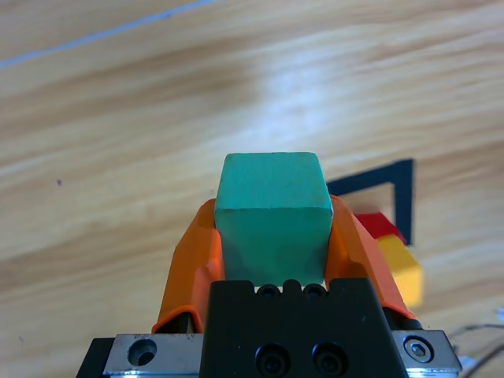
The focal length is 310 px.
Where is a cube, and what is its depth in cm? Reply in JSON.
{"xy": [273, 216], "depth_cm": 11.0}
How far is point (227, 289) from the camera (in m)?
0.08
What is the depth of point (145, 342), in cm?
7.6
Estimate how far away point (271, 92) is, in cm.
22.9
